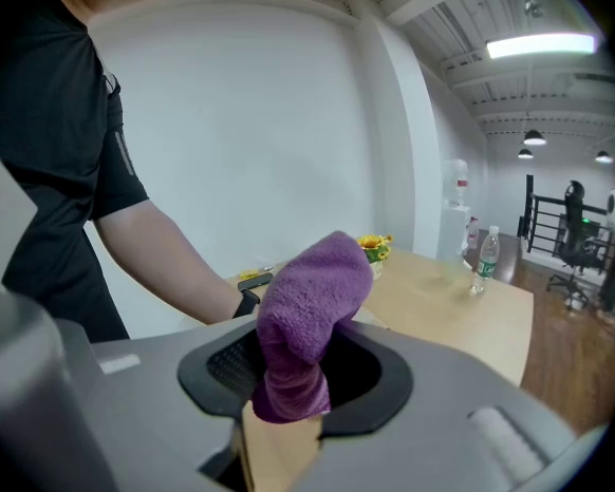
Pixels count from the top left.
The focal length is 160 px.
The purple cloth at [306, 311] and the point at [417, 252]: which is further from the camera?
Answer:
The point at [417, 252]
Guess how far the point at [353, 145] is from the lens. Give it in cm.
Answer:
93.9 cm
Work out whether the point at [426, 322] or the point at [385, 200] is the more distant one.
Answer:
The point at [385, 200]
